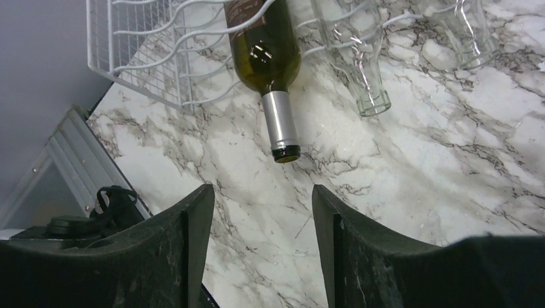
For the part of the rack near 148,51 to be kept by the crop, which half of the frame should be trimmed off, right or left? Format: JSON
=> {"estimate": "right"}
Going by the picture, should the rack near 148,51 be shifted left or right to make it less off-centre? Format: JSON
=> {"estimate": "right"}
